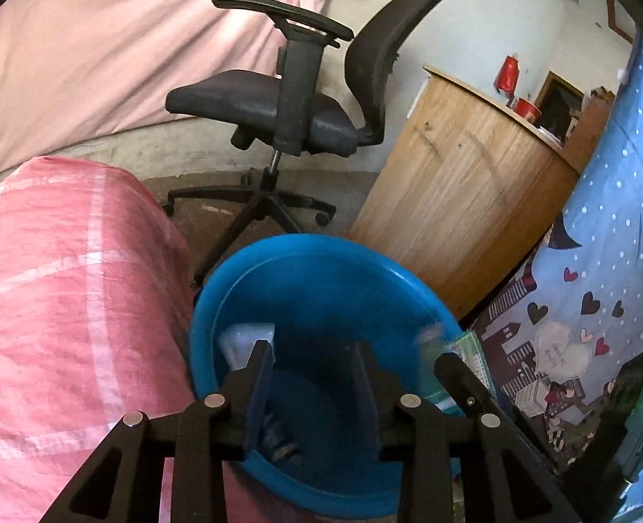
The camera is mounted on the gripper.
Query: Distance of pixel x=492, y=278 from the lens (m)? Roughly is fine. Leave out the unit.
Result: 0.51
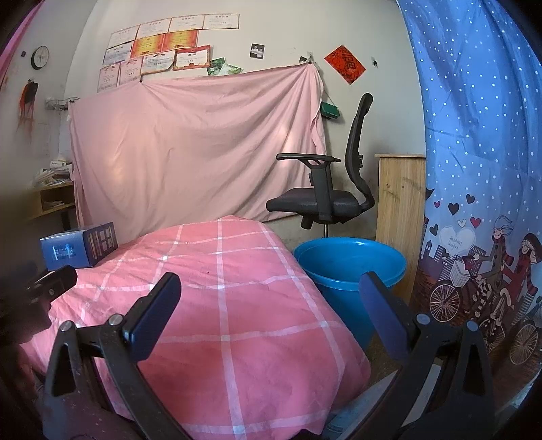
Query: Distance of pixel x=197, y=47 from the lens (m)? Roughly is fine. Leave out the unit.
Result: 1.11
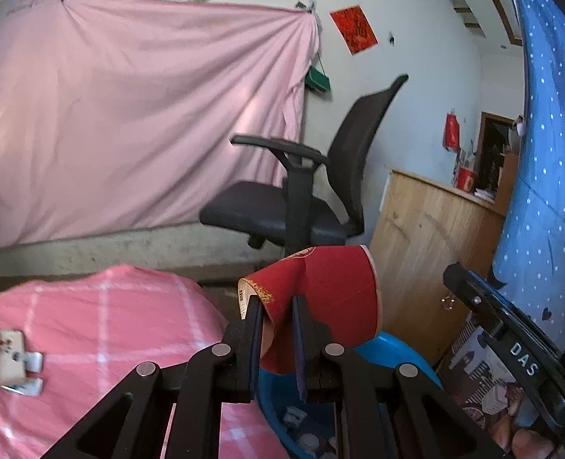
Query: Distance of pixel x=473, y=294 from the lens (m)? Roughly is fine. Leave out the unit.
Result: 0.11
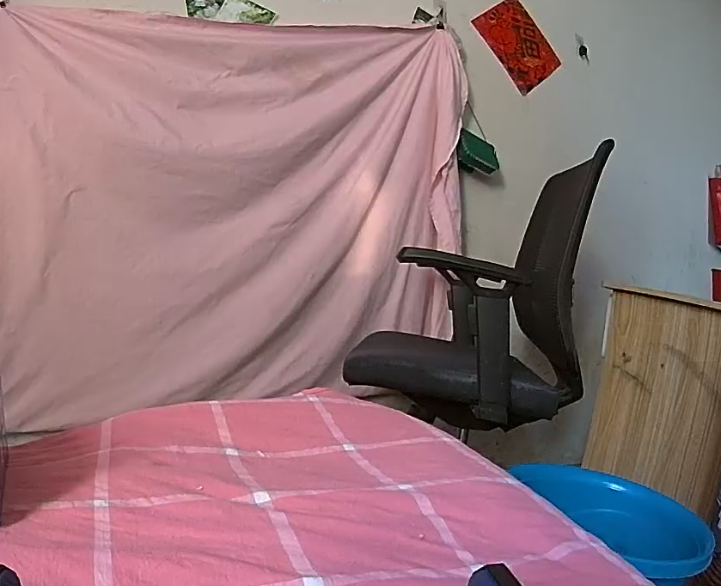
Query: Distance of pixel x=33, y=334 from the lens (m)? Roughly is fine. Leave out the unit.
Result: 1.10
